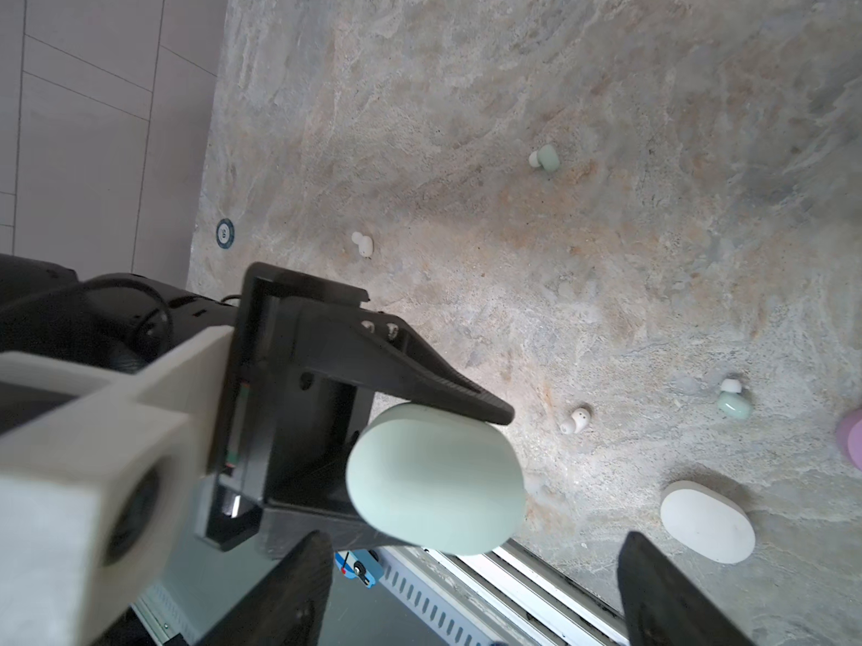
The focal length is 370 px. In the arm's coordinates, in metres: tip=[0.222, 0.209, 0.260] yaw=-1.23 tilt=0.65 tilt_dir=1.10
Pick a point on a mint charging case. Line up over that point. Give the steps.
Mint charging case: at (436, 478)
Where the gripper would land: (499, 514)
Error right in the image: about -0.017 m
Error up in the image: about 0.011 m
Image right, in the arm's axes = (cos(yaw), sin(yaw)) = (cos(-1.23), sin(-1.23)) = (0.334, -0.942)
Image up, in the arm's axes = (-sin(yaw), cos(yaw)) = (0.942, 0.334)
Move = error right * image right + error up * image up = -0.017 * (0.334, -0.942) + 0.011 * (0.942, 0.334) = (0.005, 0.020) m
Goal = tip + move = (0.222, 0.209) + (0.005, 0.020) = (0.227, 0.229) m
Length of the move = sqrt(0.005^2 + 0.020^2) = 0.021 m
Lined up to begin with (within 0.02 m)? 0.021 >= 0.02, so no
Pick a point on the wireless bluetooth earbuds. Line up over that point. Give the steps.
Wireless bluetooth earbuds: at (575, 421)
Where the gripper would land: (499, 514)
Error right in the image: about -0.016 m (measured parallel to the ground, though from here the point appears right of the landing spot)
Error up in the image: about -0.013 m (measured parallel to the ground, though from here the point appears above the landing spot)
Image right, in the arm's axes = (cos(yaw), sin(yaw)) = (cos(-1.23), sin(-1.23)) = (0.334, -0.942)
Image up, in the arm's axes = (-sin(yaw), cos(yaw)) = (0.942, 0.334)
Move = error right * image right + error up * image up = -0.016 * (0.334, -0.942) + (-0.013) * (0.942, 0.334) = (-0.018, 0.011) m
Goal = tip + move = (0.222, 0.209) + (-0.018, 0.011) = (0.204, 0.220) m
Length of the move = sqrt((-0.018)^2 + 0.011^2) = 0.021 m
Lined up to begin with (within 0.02 m)? 0.021 >= 0.02, so no
